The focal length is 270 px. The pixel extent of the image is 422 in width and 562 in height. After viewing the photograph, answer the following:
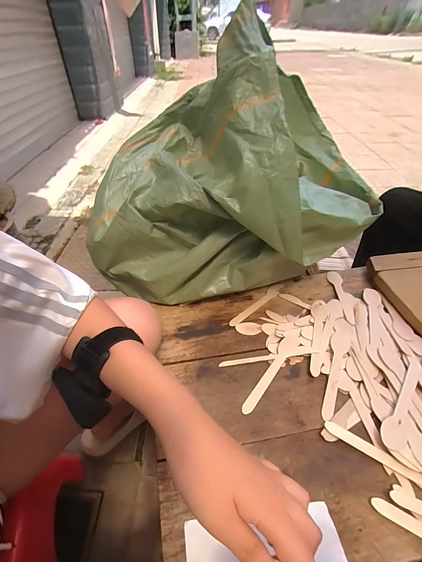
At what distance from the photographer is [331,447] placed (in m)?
0.338

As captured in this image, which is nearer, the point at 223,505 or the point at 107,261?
the point at 223,505

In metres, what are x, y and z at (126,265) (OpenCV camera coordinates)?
(-0.162, -0.028, 0.505)

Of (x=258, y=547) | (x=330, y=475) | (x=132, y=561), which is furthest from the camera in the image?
(x=132, y=561)

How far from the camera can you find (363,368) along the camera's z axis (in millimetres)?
423

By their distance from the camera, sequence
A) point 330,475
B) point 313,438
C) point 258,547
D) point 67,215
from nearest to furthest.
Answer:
point 258,547 → point 330,475 → point 313,438 → point 67,215

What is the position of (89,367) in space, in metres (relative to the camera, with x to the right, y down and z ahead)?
(-0.122, 0.087, 0.257)

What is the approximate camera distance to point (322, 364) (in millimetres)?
424

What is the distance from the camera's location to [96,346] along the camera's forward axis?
254 millimetres

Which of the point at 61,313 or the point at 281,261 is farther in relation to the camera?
the point at 281,261

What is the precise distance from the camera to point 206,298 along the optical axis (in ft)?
1.788

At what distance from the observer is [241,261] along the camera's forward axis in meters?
0.498

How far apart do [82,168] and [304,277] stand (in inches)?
83.97

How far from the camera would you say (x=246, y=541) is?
0.169 m

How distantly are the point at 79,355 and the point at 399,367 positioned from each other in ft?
1.486

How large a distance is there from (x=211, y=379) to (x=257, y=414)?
83mm

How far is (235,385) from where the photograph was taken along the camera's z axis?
1.315 feet

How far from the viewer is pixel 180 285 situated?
1.647 ft

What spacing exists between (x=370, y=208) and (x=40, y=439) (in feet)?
2.351

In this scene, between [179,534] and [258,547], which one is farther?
[179,534]

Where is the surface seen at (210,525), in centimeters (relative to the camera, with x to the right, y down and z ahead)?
(-0.1, 16.6, 17.1)

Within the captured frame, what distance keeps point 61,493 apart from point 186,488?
2.126ft

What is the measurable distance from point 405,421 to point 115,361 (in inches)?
14.74
